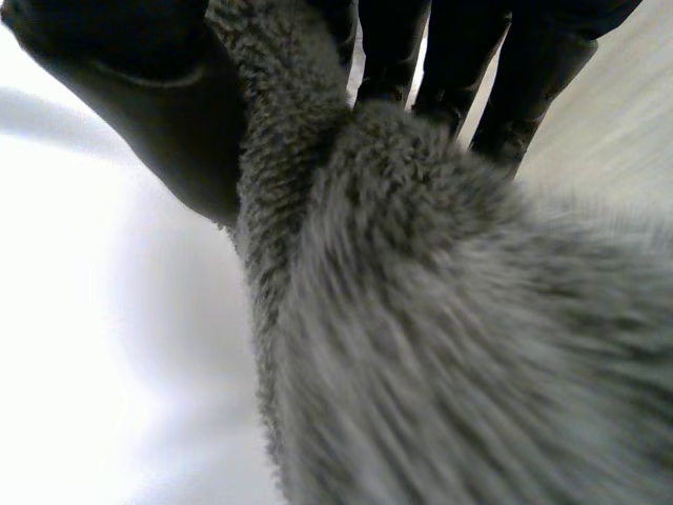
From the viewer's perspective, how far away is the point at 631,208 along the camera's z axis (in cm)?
52.4

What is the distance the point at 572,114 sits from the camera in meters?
0.562

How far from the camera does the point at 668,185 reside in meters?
0.504

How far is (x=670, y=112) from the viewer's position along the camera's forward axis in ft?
1.652

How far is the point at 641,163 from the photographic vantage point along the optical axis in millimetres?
519

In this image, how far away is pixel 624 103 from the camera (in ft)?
1.736

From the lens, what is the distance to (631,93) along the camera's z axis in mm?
525

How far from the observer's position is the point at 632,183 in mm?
524

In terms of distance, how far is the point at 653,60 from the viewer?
51.3cm
